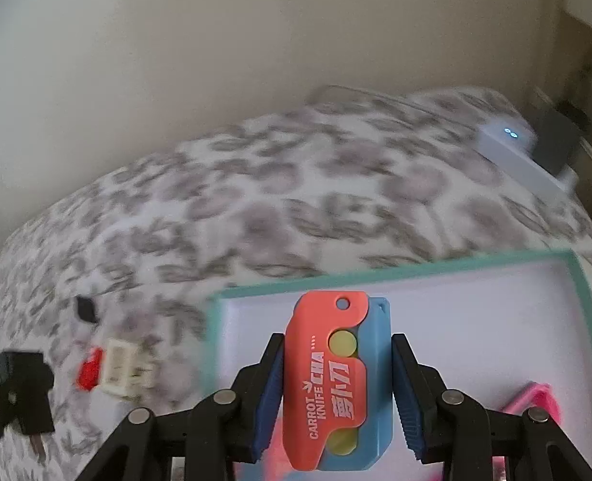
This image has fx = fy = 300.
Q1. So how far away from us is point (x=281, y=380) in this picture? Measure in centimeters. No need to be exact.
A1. 10 centimeters

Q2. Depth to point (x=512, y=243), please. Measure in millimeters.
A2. 208 millimeters

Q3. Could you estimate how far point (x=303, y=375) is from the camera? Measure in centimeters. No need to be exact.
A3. 9 centimeters

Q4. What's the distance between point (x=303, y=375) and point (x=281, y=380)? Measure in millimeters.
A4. 9 millimeters

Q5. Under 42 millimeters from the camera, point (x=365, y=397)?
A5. Nope

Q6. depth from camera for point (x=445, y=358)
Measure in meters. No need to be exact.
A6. 0.18 meters

